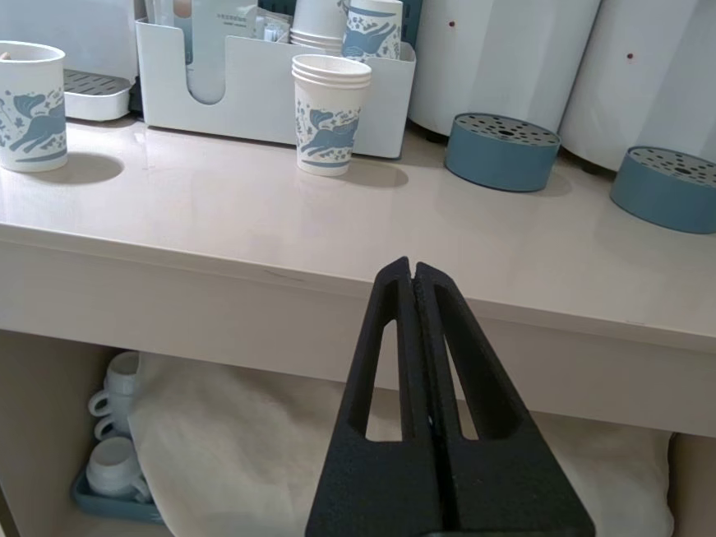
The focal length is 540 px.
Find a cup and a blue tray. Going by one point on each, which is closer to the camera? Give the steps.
Cup: pixel (13, 70), depth ≈ 39.5 cm
Blue tray: pixel (97, 506), depth ≈ 71.7 cm
Depths: 39.5 < 71.7
Closer: cup
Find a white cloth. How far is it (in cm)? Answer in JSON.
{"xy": [232, 423], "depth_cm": 67.8}
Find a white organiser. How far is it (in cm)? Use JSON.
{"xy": [251, 115], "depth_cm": 56.5}
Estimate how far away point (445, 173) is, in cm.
58.7
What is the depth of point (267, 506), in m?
0.674
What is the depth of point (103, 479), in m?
0.707
